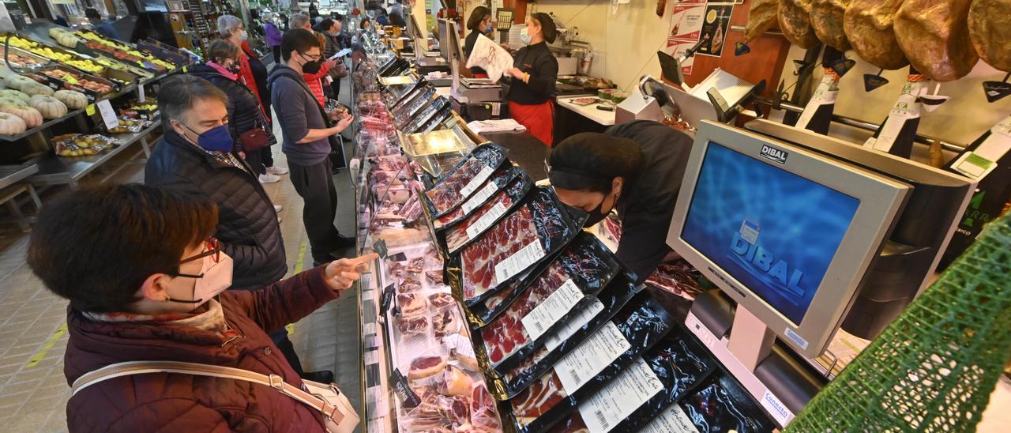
Range to the scale display monitor at column 783, row 227? 30.0 inches
Please compute the straight-line distance between the scale display monitor at column 783, row 227 and the point at column 969, row 325. 11.4 inches
The point at column 969, row 325 and the point at column 146, row 212: which of them is farther from the lens? the point at column 146, row 212
I want the one farther from the camera, the point at column 899, row 366 or the point at column 933, row 217. the point at column 933, row 217
